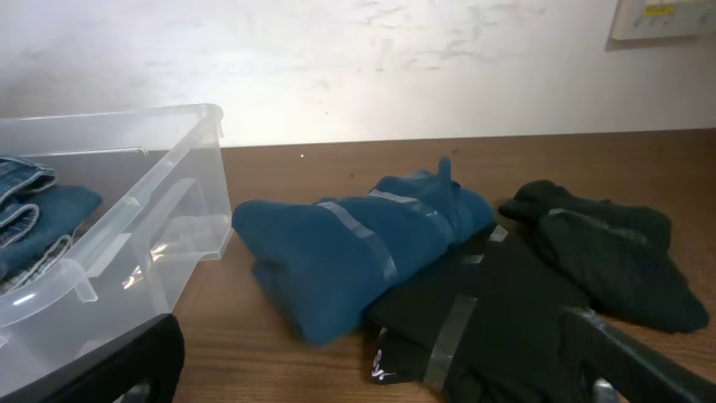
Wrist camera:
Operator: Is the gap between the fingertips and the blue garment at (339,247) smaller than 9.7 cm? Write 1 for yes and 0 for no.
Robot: 0
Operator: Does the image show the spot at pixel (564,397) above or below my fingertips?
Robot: below
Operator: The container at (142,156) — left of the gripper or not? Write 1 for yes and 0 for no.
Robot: 1
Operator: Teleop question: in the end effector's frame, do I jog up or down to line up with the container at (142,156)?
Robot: down
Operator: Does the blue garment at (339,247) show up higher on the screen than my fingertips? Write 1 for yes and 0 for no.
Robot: 1
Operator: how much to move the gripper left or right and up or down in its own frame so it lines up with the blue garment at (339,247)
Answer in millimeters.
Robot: left by 12 mm / down by 70 mm
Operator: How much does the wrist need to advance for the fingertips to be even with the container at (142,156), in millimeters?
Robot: 302 mm
